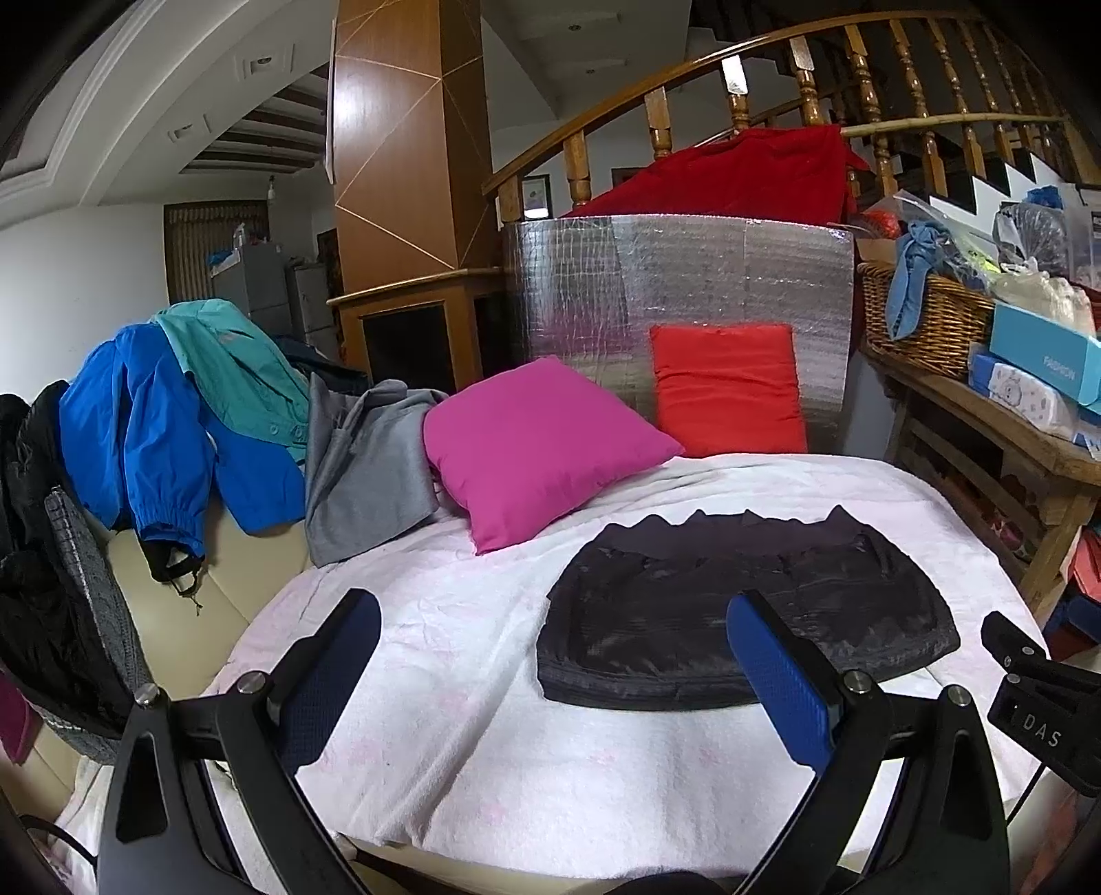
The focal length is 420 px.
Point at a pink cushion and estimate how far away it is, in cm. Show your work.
Pixel: (529, 443)
Edge pixels: (448, 491), (616, 397)
Apparent size = sqrt((616 - 448)**2 + (491 - 397)**2) = 193 px
Real size ~ 36.5 cm
Depth = focal length * real size / apparent size = 420 * 36.5 / 193 = 79.4 cm
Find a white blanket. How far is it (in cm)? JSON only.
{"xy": [449, 753], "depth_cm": 35.4}
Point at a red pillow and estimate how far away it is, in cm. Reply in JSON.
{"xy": [728, 383], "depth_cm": 101.0}
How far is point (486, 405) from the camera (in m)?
0.783
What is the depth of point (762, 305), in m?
1.023
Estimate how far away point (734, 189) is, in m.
0.894
